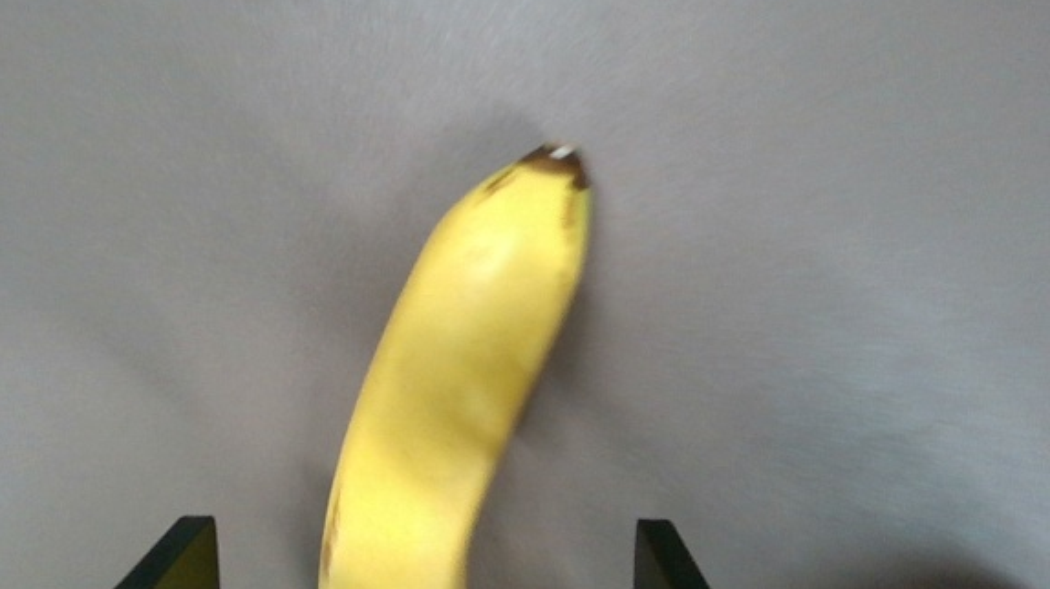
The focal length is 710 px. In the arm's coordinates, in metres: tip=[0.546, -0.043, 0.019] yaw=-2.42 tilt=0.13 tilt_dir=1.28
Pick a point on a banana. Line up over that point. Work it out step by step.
Banana: pixel (447, 394)
Where the gripper would land: (426, 559)
Offset right in the image ≈ 0.007 m
Offset up in the image ≈ 0.041 m
Image right, in the arm's axes = (cos(yaw), sin(yaw)) = (cos(-2.42), sin(-2.42)) = (-0.751, -0.661)
Image up, in the arm's axes = (-sin(yaw), cos(yaw)) = (0.661, -0.751)
Move = offset right × image right + offset up × image up = 0.007 × (-0.751, -0.661) + 0.041 × (0.661, -0.751) = (0.022, -0.035) m
New position = tip + move = (0.546, -0.043) + (0.022, -0.035) = (0.568, -0.078) m
Length of the move = √(0.022² + (-0.035)²) = 0.041 m
Already lined up (within 0.02 m)? 0.041 ≥ 0.02, so no
